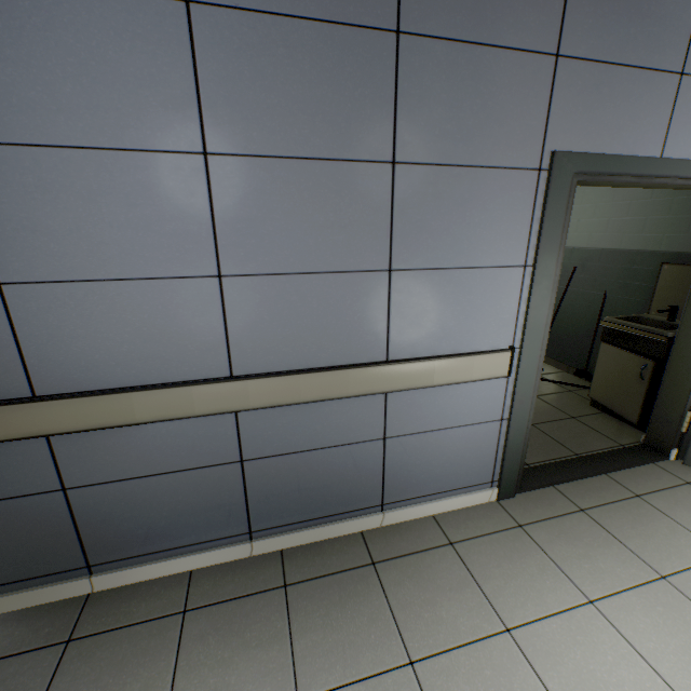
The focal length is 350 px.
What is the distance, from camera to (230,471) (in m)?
1.85

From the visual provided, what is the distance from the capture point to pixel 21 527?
165cm

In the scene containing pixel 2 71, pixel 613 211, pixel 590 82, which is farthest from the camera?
pixel 613 211

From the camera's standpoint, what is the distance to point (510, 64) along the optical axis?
5.24 feet

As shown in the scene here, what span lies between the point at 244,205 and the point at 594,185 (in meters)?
2.03

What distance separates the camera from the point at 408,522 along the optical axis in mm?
2262

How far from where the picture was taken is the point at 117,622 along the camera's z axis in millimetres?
1688

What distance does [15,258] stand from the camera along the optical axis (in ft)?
4.37

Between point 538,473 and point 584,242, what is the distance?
3103mm

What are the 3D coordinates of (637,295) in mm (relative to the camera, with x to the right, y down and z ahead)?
(3137, -539, 3711)

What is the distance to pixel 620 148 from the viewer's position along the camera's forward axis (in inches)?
74.0

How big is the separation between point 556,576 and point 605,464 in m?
1.29

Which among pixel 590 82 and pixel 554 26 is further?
pixel 590 82

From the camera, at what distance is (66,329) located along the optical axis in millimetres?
1450

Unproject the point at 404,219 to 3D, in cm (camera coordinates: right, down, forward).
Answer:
(29, -61, 169)

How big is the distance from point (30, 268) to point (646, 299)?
4.95 metres

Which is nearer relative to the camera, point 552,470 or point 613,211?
point 552,470

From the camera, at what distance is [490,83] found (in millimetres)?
1600

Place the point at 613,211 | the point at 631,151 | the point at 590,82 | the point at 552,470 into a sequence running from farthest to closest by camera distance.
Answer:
the point at 613,211, the point at 552,470, the point at 631,151, the point at 590,82

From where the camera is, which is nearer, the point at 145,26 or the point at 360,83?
the point at 145,26

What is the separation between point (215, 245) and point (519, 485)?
8.25 ft

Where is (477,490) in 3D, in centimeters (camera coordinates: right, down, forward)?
(92, 101, 239)

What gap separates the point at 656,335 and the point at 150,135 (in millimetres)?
3875
